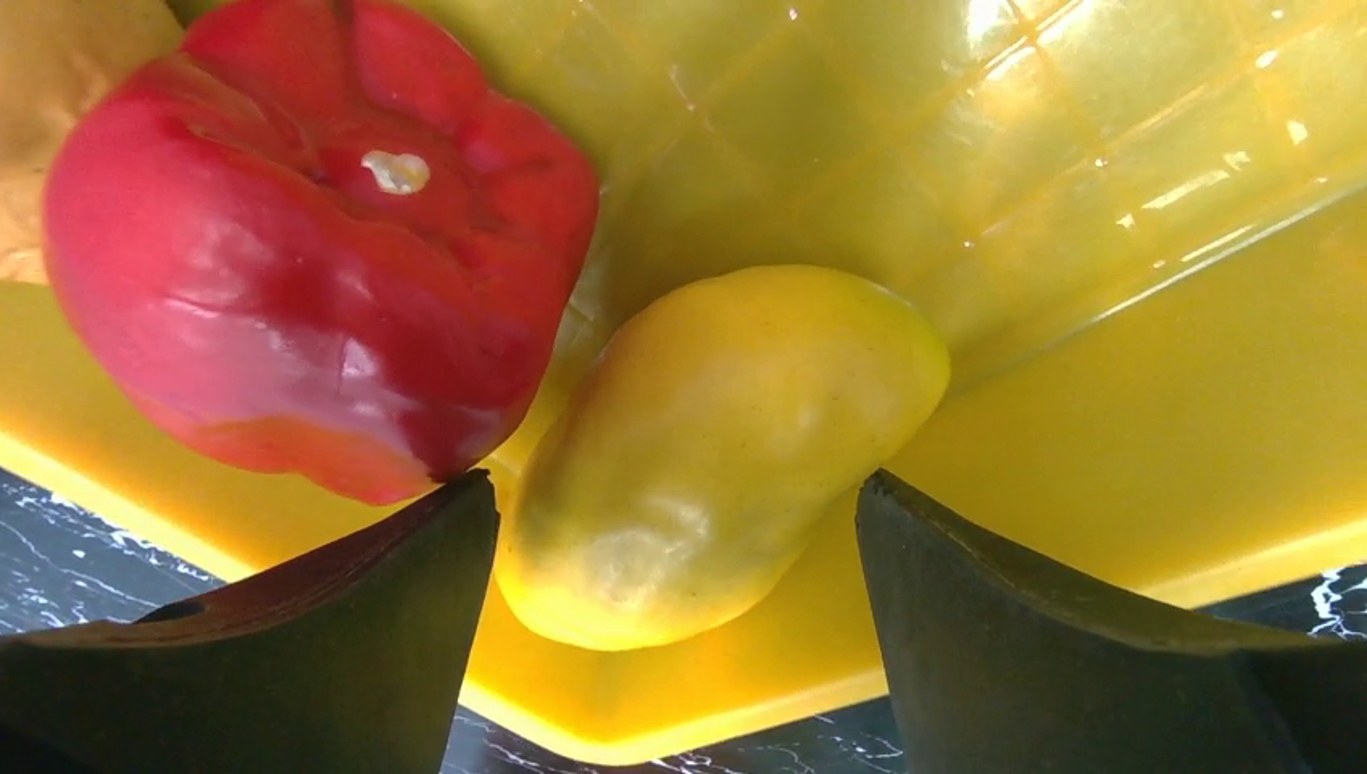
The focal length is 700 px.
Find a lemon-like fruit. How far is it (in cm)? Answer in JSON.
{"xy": [727, 436], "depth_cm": 12.2}
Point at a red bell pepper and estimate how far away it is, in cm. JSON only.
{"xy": [305, 242], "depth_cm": 9.1}
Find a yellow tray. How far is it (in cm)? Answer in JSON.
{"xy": [1129, 403], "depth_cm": 12.7}
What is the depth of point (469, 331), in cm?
10.5
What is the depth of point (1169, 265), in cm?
13.5
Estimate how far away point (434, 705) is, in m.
0.111
